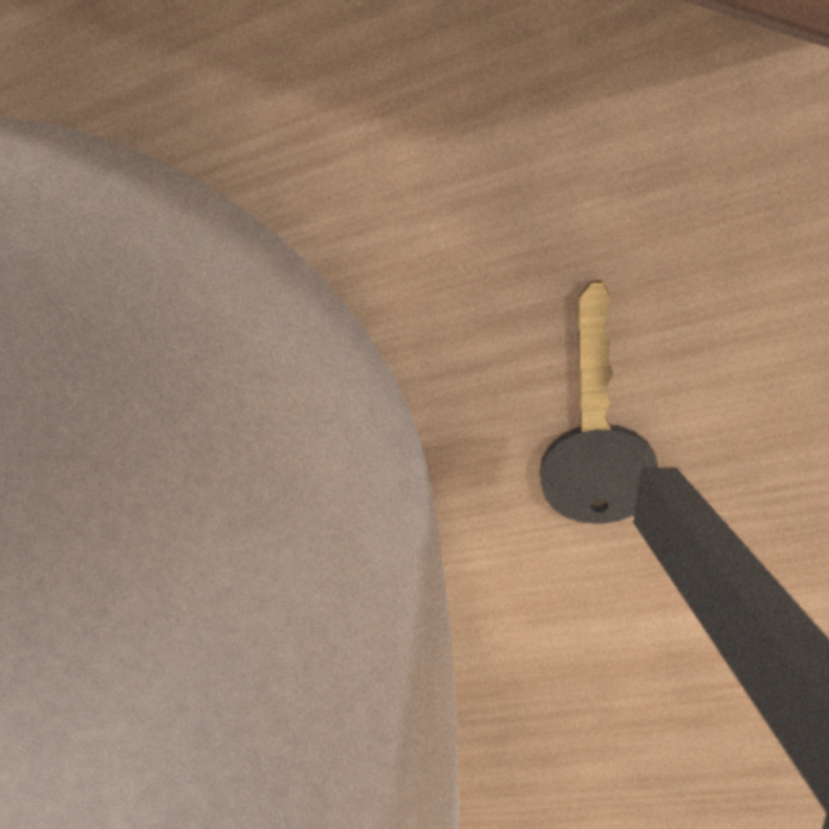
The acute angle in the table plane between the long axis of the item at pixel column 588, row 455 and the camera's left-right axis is 74°.
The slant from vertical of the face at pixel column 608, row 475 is 90°.
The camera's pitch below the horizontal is 59°.
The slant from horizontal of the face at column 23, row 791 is 90°.
